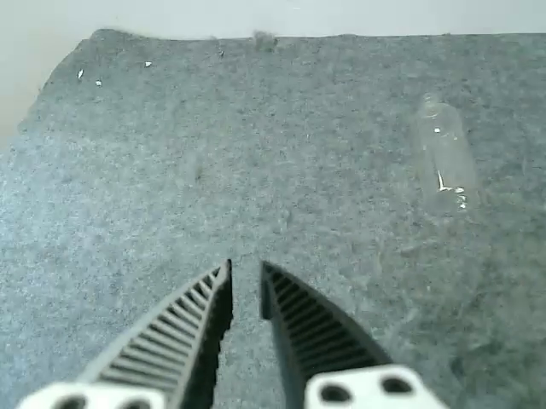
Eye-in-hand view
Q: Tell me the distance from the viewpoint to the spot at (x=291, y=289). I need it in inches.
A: 4.6in
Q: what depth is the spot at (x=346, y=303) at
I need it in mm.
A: 267mm
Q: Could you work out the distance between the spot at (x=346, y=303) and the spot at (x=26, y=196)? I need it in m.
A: 0.305m
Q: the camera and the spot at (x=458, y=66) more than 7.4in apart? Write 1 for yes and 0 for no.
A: 1
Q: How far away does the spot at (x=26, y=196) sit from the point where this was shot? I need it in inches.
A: 14.1in
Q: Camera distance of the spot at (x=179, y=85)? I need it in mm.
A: 387mm
